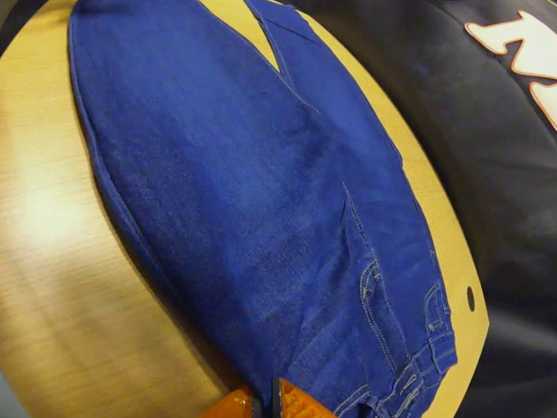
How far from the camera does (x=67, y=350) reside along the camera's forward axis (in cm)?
9.7

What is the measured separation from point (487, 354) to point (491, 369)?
2.65 inches

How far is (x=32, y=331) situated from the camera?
8.9cm

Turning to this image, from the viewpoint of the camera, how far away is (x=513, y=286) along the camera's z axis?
0.591 m

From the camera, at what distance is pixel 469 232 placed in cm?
67.6

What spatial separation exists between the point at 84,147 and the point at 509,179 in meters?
0.807

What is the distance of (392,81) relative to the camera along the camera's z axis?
74.6 cm

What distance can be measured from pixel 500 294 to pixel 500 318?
96 mm

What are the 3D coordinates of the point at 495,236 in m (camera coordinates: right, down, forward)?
(0.579, 0.048, 0.617)

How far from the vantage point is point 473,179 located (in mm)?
637

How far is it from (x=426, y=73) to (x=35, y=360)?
3.078 ft

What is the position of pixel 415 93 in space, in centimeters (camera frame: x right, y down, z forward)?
(38.0, -38.9, 70.6)

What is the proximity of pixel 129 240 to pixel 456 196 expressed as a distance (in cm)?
78.3

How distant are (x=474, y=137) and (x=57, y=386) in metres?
0.865

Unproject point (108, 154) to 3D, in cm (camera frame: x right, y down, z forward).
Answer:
(-9.9, -4.1, 15.0)

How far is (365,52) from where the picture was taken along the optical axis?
77.3 cm

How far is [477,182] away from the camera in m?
0.629

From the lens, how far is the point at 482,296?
25.81 inches
